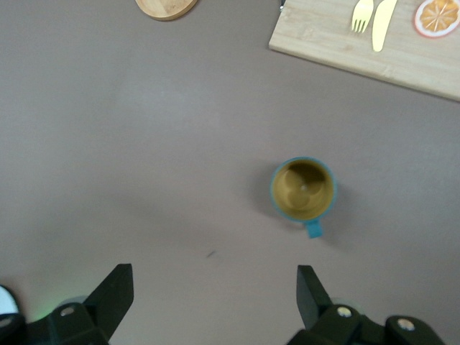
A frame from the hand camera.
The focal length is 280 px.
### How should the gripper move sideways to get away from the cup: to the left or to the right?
left

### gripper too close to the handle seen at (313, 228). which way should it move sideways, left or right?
left

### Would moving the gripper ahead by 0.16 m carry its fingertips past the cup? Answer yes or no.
no

